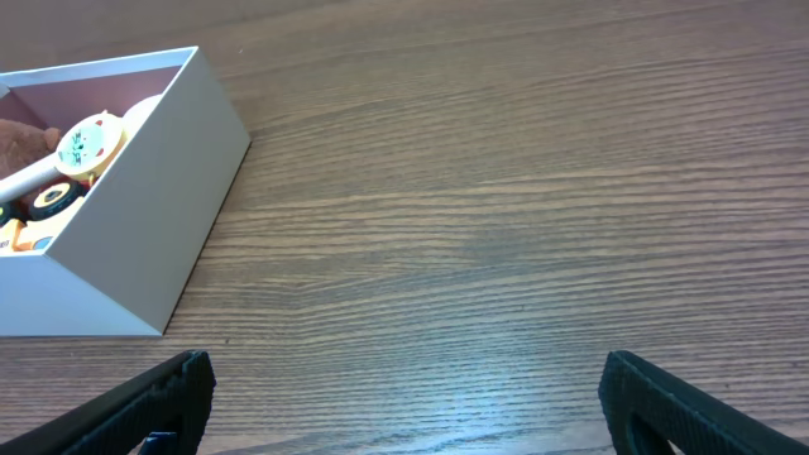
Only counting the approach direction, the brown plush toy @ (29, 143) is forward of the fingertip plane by 233 millimeters.
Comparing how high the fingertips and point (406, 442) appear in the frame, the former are higher.
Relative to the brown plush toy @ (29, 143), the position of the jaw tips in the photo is lower.
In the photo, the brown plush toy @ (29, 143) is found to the left of the gripper.
